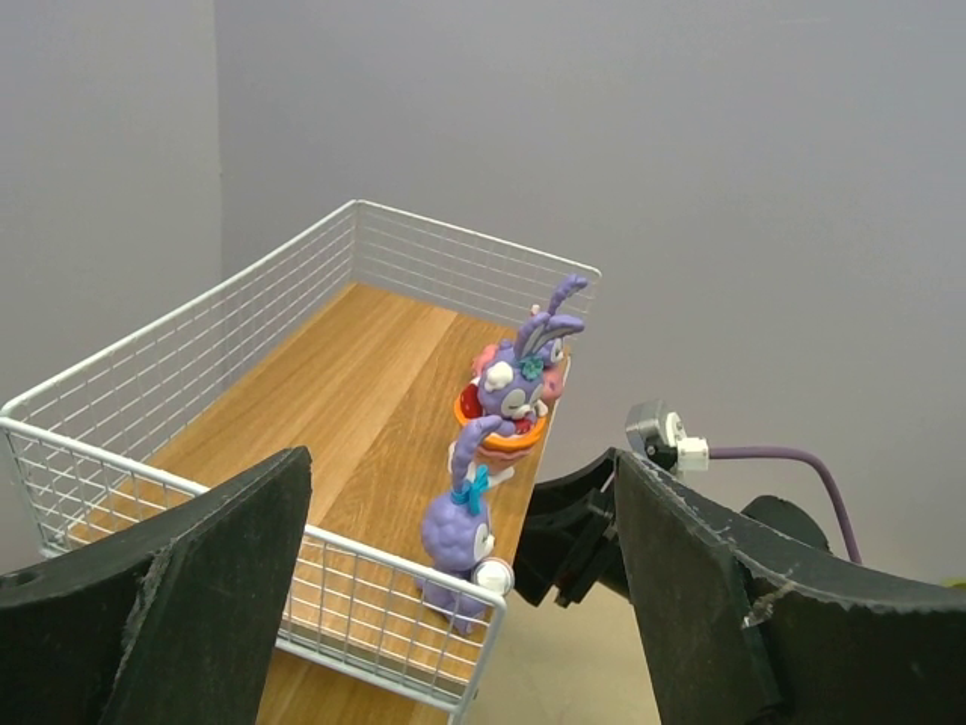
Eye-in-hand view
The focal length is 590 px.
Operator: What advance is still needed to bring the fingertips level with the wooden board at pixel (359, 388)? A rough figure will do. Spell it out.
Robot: six inches
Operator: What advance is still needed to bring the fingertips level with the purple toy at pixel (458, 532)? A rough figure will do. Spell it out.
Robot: one inch
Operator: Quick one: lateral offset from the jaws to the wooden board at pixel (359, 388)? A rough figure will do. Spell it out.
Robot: left three inches
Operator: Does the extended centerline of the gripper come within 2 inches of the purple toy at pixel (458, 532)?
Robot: no
